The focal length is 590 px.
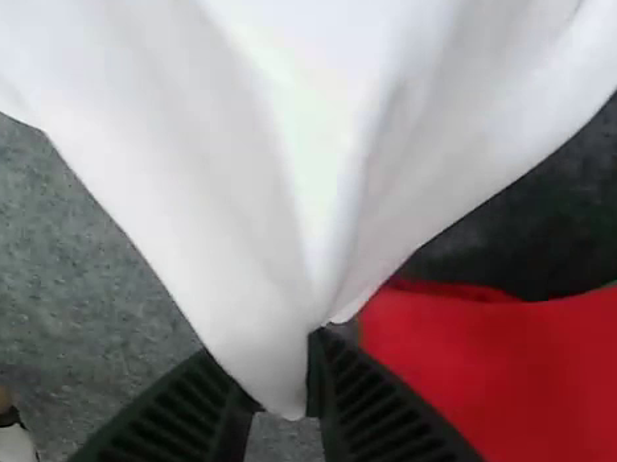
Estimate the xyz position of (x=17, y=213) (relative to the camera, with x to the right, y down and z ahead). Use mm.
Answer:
(-95, -6, 200)

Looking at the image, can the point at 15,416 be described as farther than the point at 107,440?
Yes

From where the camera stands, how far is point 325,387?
109mm

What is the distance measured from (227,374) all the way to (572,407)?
84 millimetres

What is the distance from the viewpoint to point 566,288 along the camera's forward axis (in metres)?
0.180

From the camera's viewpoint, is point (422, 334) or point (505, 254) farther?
point (505, 254)

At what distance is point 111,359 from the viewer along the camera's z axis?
8.85 inches

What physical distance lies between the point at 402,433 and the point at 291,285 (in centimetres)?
4.6

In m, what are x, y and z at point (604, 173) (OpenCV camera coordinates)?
(0.081, -0.016, 0.162)

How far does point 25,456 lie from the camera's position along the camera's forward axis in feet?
0.824

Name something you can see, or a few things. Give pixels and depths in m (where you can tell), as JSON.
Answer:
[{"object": "white shirt", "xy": [288, 79]}, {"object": "red shirt", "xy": [581, 411], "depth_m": 0.140}]

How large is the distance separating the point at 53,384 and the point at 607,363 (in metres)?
0.197

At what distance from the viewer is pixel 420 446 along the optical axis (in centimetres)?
9.1

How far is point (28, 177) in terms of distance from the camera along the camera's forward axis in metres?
0.193

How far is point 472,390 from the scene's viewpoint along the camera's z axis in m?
0.147

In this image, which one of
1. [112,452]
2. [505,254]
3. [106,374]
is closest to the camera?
[112,452]

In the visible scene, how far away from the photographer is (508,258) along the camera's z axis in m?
0.179

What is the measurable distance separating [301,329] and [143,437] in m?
0.044
